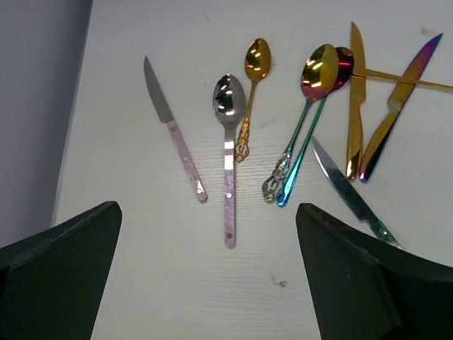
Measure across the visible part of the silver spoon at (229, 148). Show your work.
Real size: about 21.0 cm
Opposite edges: (229, 74), (229, 248)
Size in pixels = 248 - 74 = 174 px
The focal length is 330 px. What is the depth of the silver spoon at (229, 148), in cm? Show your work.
Depth = focal length * real size / size in pixels = 330 * 21.0 / 174 = 39.8 cm
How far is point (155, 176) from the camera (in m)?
0.41
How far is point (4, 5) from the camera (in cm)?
39.5
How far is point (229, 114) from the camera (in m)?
0.40
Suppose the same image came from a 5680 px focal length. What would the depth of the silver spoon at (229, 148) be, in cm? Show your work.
Depth = focal length * real size / size in pixels = 5680 * 21.0 / 174 = 685.5 cm
